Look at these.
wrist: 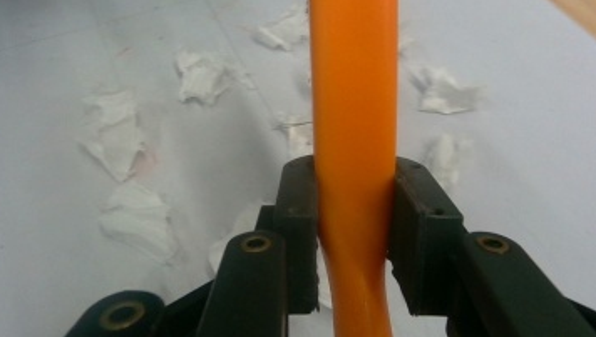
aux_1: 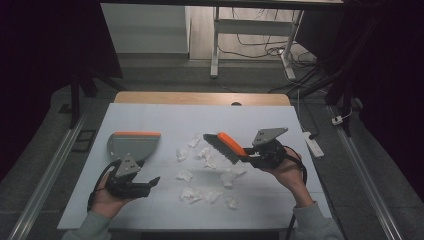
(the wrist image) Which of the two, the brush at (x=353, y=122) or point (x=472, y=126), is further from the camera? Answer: point (x=472, y=126)
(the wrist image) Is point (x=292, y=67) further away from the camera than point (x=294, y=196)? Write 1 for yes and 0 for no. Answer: 1
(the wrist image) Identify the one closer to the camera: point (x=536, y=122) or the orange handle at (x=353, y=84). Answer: the orange handle at (x=353, y=84)
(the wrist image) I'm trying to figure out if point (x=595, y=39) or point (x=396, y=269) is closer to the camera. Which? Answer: point (x=396, y=269)
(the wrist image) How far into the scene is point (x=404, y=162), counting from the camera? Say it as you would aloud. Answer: one hundred five millimetres
